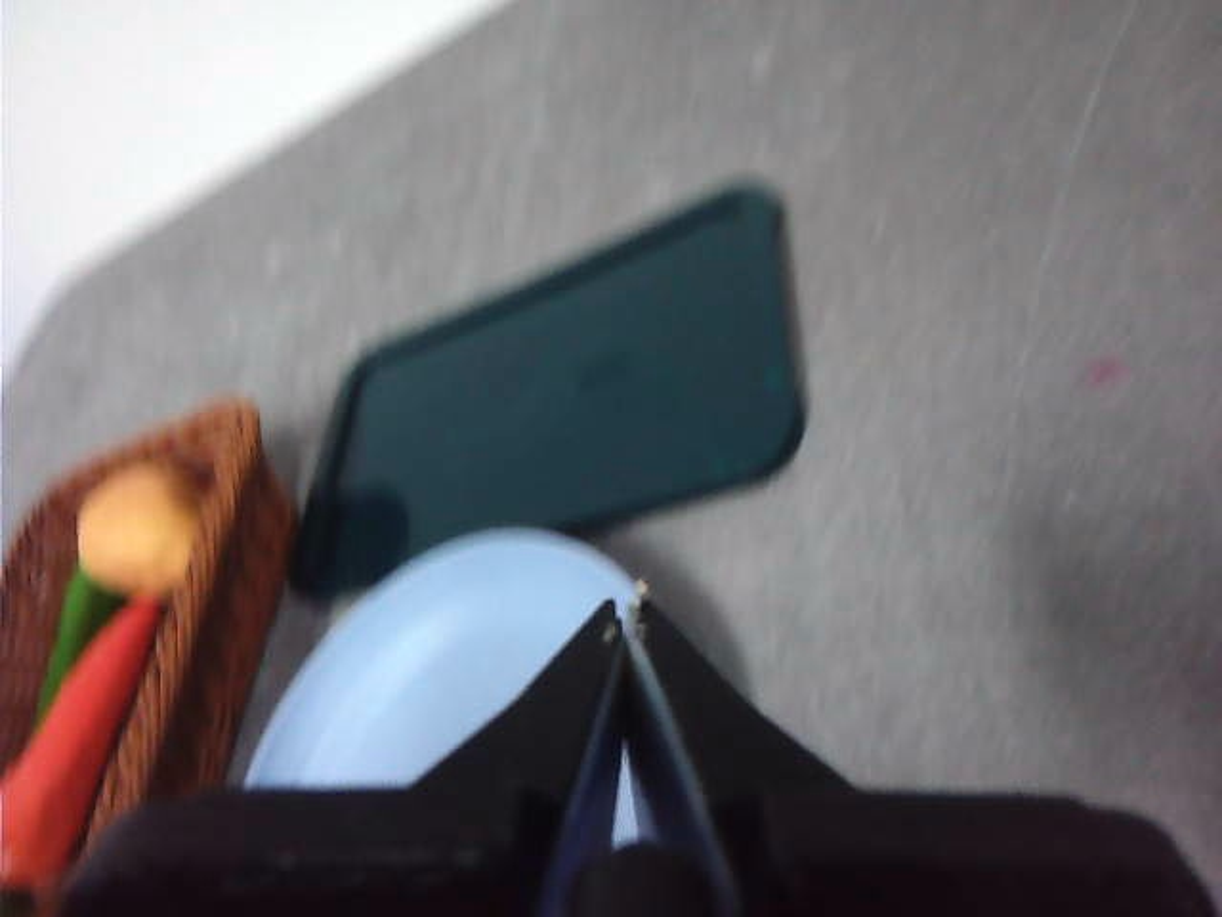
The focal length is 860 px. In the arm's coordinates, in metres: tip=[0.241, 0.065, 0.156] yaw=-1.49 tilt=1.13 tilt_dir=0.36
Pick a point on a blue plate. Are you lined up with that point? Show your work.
Blue plate: pixel (430, 658)
Going straight down, the gripper lands at: (919, 887)
Gap right in the picture ≈ -0.171 m
Gap up in the picture ≈ 0.099 m
Picture right, in the arm's axes = (cos(yaw), sin(yaw)) = (cos(-1.49), sin(-1.49)) = (0.081, -0.997)
Picture up, in the arm's axes = (-sin(yaw), cos(yaw)) = (0.997, 0.081)
Move = gap right × picture right + gap up × picture up = -0.171 × (0.081, -0.997) + 0.099 × (0.997, 0.081) = (0.085, 0.179) m
Target = tip + move = (0.241, 0.065) + (0.085, 0.179) = (0.326, 0.244) m
Length of the move = √(0.085² + 0.179²) = 0.198 m
Lined up (within 0.02 m)? 0.198 ≥ 0.02, so no
